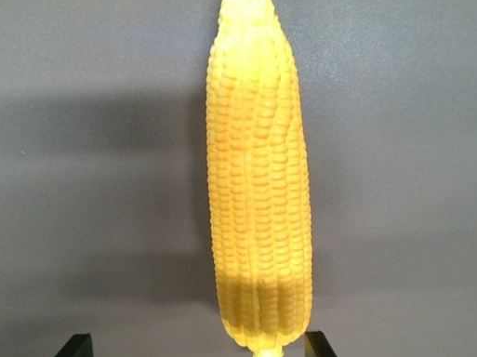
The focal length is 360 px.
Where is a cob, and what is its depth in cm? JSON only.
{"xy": [257, 165], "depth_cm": 15.5}
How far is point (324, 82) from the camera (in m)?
0.184
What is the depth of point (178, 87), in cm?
18.6
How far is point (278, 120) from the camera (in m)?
0.151
